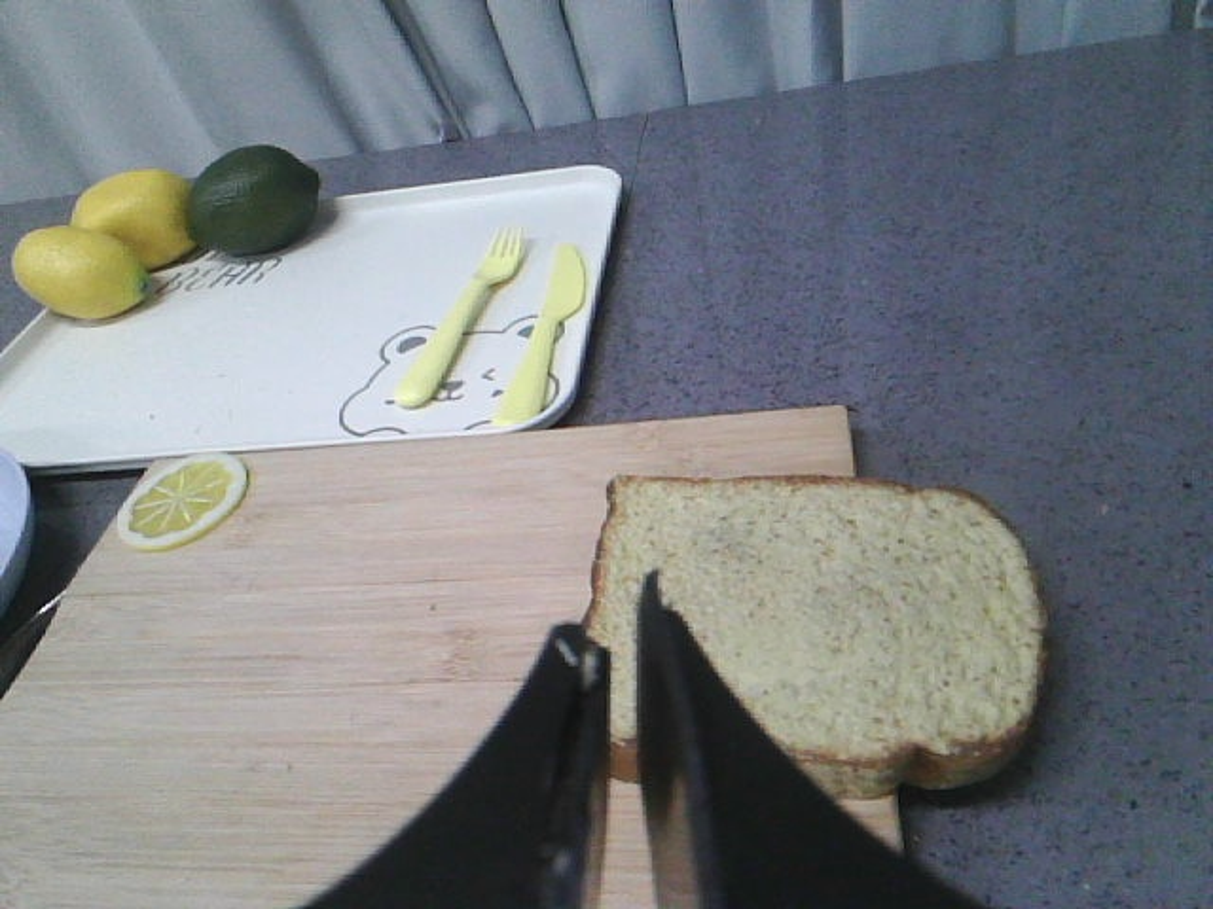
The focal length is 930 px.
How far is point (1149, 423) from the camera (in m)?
0.370
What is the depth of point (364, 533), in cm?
38.6
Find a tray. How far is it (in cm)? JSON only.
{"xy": [271, 351], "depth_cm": 53.4}
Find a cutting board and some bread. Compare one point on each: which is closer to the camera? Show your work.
Cutting board: at (241, 701), depth ≈ 33.3 cm
Bread: at (865, 610), depth ≈ 29.2 cm
Compare the depths: 29.2 < 33.3
Closer to the camera: bread
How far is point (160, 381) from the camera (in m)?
0.532
